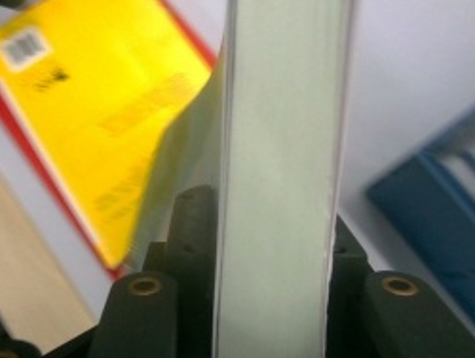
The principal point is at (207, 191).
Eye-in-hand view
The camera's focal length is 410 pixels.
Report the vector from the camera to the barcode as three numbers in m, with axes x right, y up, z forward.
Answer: (-0.148, 0.114, 0.332)
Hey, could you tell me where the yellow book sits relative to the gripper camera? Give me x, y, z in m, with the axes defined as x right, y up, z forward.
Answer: (-0.093, 0.095, 0.325)
